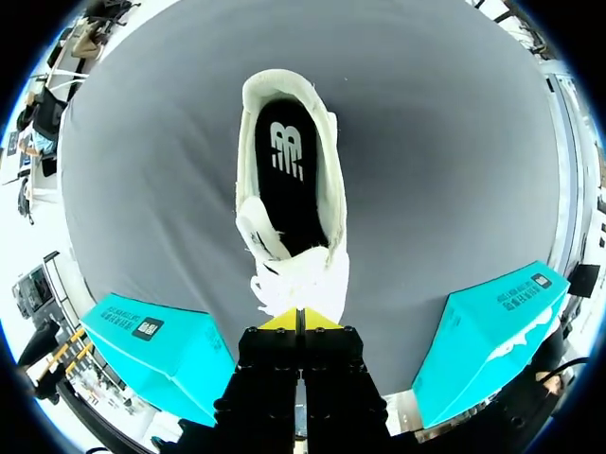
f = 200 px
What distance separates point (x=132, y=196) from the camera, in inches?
Its depth is about 9.7 inches.

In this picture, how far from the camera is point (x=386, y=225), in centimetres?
Depth: 23.0 centimetres.

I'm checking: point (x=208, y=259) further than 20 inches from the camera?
No.

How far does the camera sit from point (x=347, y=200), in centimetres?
I'd estimate 22.5 centimetres.

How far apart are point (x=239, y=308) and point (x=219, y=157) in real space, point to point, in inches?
About 8.7 inches, straight-line.

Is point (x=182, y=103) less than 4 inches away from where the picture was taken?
No.

